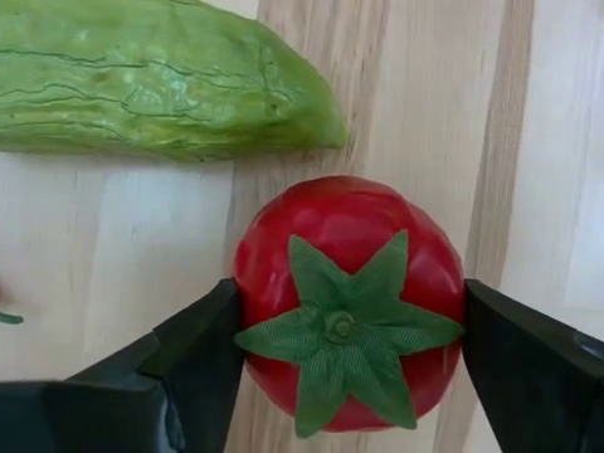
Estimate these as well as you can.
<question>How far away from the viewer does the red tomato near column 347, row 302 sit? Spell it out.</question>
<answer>nine centimetres</answer>
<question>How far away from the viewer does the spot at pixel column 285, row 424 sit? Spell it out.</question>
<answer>fifteen centimetres</answer>
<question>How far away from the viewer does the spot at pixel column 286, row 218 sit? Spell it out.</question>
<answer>ten centimetres</answer>
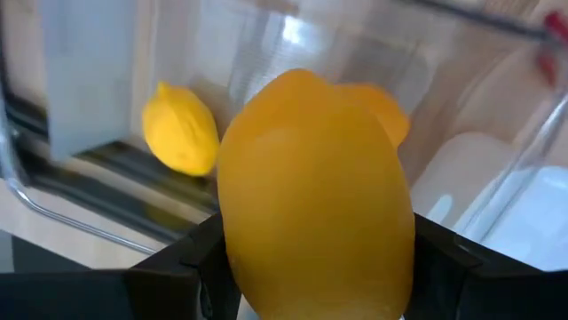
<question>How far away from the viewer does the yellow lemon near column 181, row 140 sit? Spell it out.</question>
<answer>twenty centimetres</answer>
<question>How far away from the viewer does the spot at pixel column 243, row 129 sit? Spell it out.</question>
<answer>seven centimetres</answer>
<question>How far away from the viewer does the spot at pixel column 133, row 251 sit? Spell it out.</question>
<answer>thirty-one centimetres</answer>
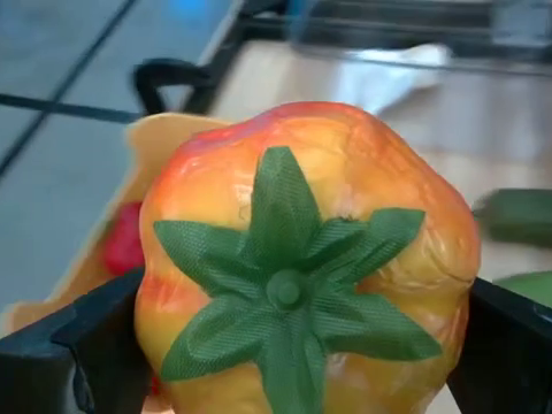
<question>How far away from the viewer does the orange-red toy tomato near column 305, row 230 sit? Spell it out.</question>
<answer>six centimetres</answer>
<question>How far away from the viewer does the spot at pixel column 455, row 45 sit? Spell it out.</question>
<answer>forty-one centimetres</answer>
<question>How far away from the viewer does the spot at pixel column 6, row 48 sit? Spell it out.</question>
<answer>two hundred seven centimetres</answer>
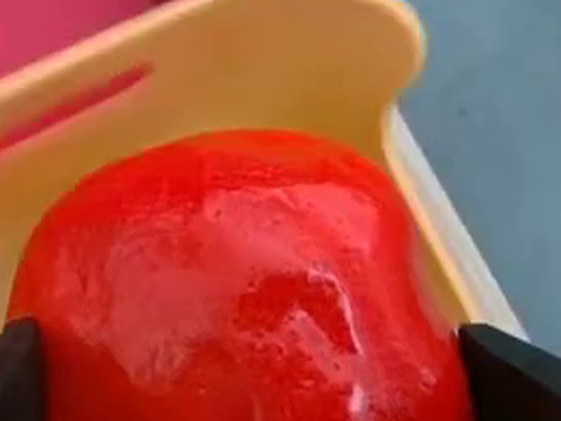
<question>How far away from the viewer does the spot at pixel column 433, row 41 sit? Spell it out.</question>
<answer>one hundred twenty-six centimetres</answer>
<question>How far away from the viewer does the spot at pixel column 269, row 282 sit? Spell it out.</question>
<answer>nine centimetres</answer>
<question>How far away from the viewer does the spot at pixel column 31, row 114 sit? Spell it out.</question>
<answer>twelve centimetres</answer>
